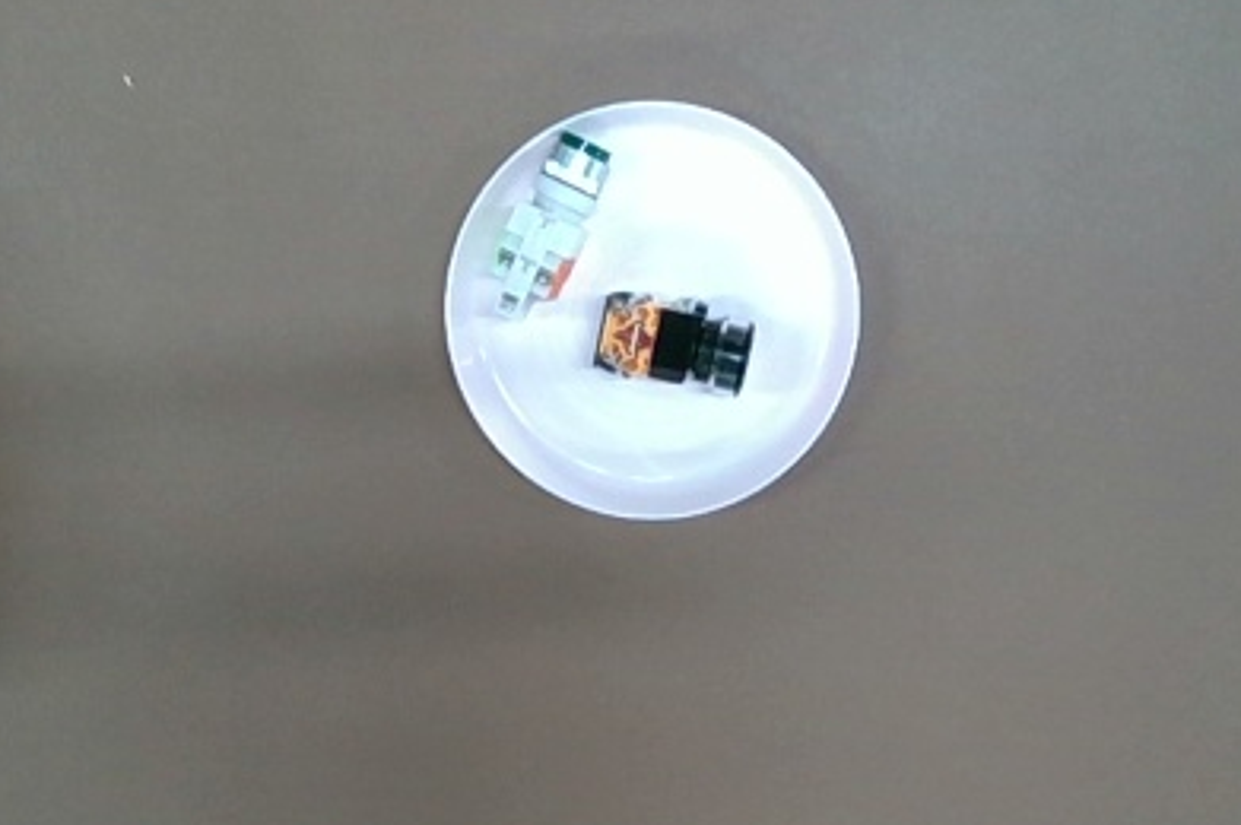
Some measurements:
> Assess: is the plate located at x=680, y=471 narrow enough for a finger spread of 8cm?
No.
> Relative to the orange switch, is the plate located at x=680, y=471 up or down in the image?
down
